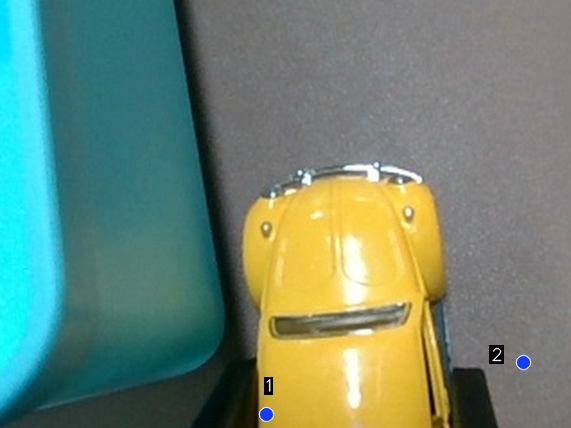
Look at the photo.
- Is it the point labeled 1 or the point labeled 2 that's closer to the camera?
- The point labeled 1.
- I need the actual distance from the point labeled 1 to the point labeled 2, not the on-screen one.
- 6.7 cm.
